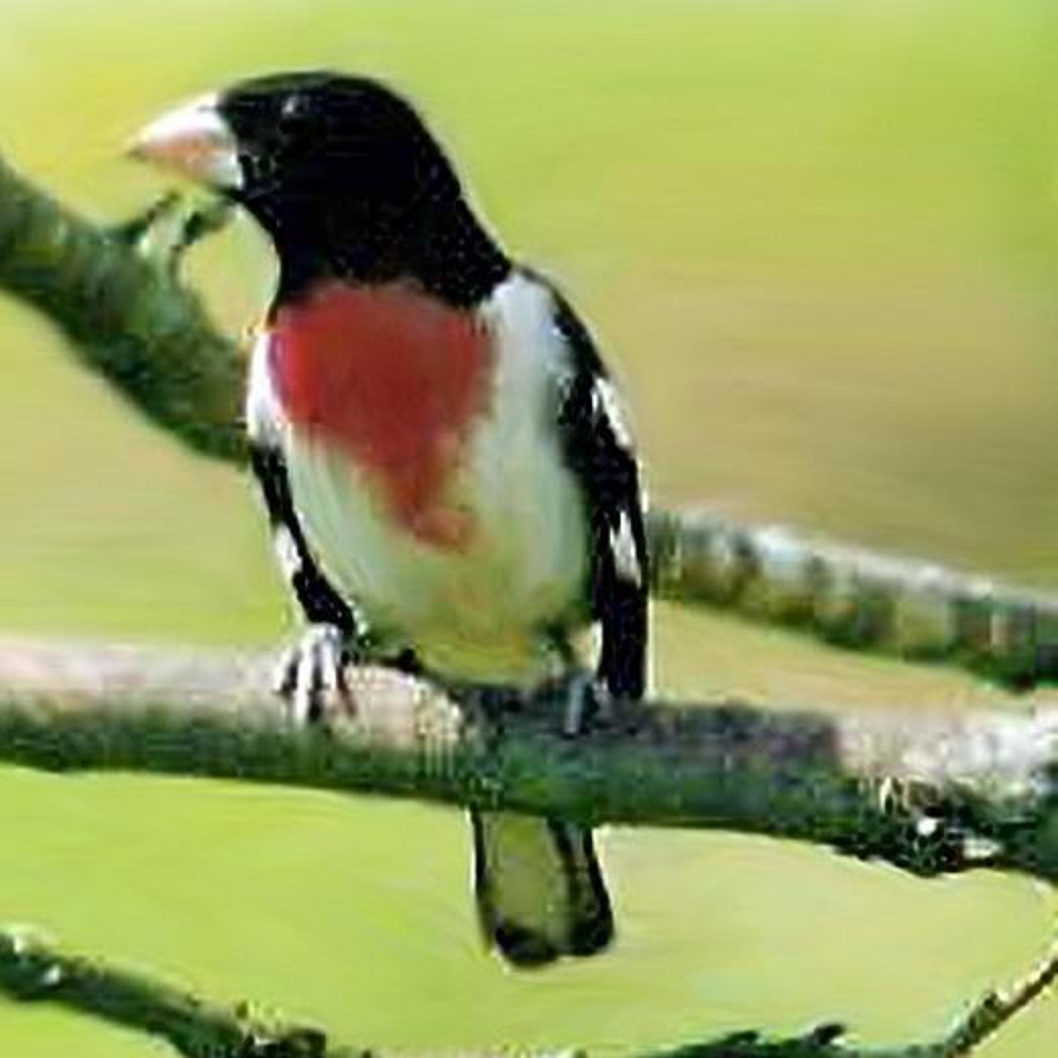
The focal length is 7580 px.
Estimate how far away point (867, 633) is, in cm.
147.1
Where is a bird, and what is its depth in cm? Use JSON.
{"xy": [428, 448], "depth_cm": 142.4}
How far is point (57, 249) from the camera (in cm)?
136.5
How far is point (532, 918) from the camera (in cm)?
151.8
